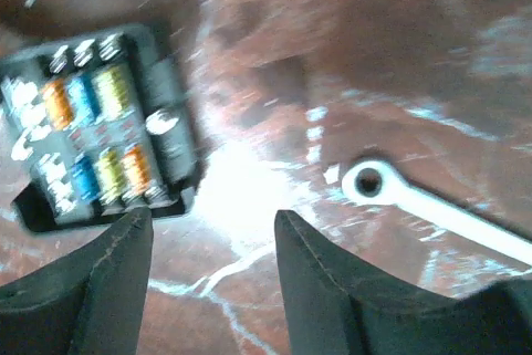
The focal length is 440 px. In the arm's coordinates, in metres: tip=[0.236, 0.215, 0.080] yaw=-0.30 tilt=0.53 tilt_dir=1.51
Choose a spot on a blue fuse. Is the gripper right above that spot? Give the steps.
Blue fuse: at (84, 177)
Spot straight below the gripper: (224, 149)
Gap right in the picture ≈ -0.059 m
Gap up in the picture ≈ -0.005 m
Picture right, in the arm's axes = (cos(yaw), sin(yaw)) = (cos(-0.30), sin(-0.30)) = (0.955, -0.296)
Picture up, in the arm's axes = (-sin(yaw), cos(yaw)) = (0.296, 0.955)
Move = gap right × picture right + gap up × picture up = -0.059 × (0.955, -0.296) + (-0.005) × (0.296, 0.955) = (-0.058, 0.013) m
Goal = tip + move = (0.236, 0.215) + (-0.058, 0.013) = (0.178, 0.228) m
Length of the move = √((-0.058)² + 0.013²) = 0.059 m
Lined up (within 0.02 m)? 0.059 ≥ 0.02, so no
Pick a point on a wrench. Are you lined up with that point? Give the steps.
Wrench: at (372, 181)
Spot straight below the gripper: (224, 149)
Gap right in the picture ≈ 0.072 m
Gap up in the picture ≈ -0.012 m
Picture right, in the arm's axes = (cos(yaw), sin(yaw)) = (cos(-0.30), sin(-0.30)) = (0.955, -0.296)
Picture up, in the arm's axes = (-sin(yaw), cos(yaw)) = (0.296, 0.955)
Move = gap right × picture right + gap up × picture up = 0.072 × (0.955, -0.296) + (-0.012) × (0.296, 0.955) = (0.065, -0.033) m
Goal = tip + move = (0.236, 0.215) + (0.065, -0.033) = (0.301, 0.182) m
Length of the move = √(0.065² + (-0.033)²) = 0.073 m
Lined up (within 0.02 m)? 0.073 ≥ 0.02, so no
